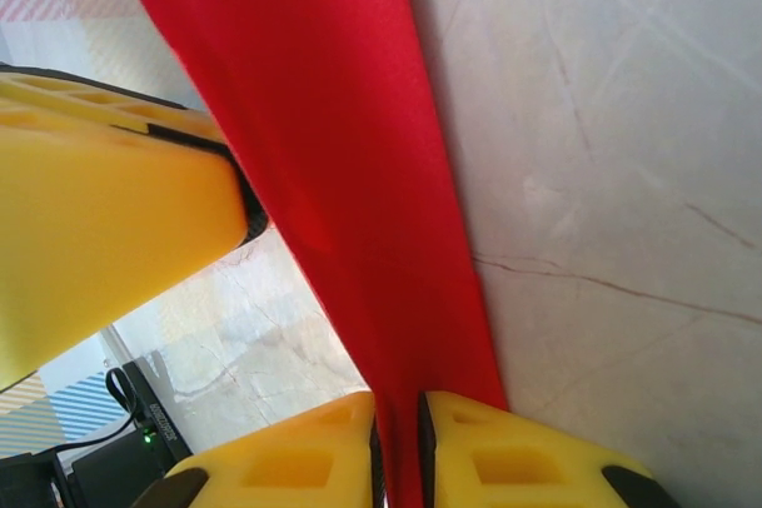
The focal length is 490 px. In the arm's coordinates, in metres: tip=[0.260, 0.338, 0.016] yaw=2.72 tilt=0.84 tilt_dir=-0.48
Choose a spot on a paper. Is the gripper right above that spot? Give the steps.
Paper: at (338, 140)
Where the gripper would land: (402, 414)
Gap right in the image: about -0.009 m
Gap up in the image: about 0.051 m
Image right, in the arm's axes = (cos(yaw), sin(yaw)) = (cos(2.72), sin(2.72)) = (-0.912, 0.409)
Image up, in the arm's axes = (-sin(yaw), cos(yaw)) = (-0.409, -0.912)
Move = gap right * image right + gap up * image up = -0.009 * (-0.912, 0.409) + 0.051 * (-0.409, -0.912) = (-0.013, -0.050) m
Target = tip + move = (0.260, 0.338) + (-0.013, -0.050) = (0.247, 0.288) m
Distance to move = sqrt((-0.013)^2 + (-0.050)^2) = 0.052 m
Lined up (within 0.02 m)? 0.052 >= 0.02, so no
